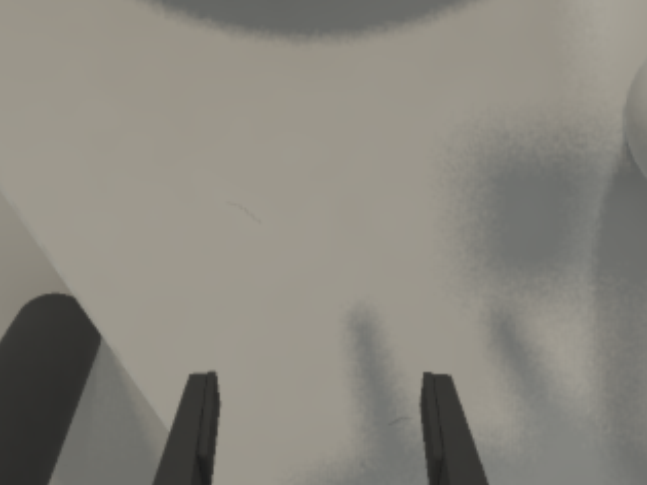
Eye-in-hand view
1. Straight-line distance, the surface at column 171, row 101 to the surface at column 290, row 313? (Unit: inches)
2.6
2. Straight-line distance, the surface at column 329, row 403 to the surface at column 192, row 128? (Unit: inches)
3.4
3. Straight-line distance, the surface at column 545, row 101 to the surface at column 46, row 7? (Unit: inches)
5.1
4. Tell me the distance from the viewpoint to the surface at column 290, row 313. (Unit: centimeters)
23.4
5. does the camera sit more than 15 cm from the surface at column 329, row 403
yep
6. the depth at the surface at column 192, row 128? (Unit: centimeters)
21.6
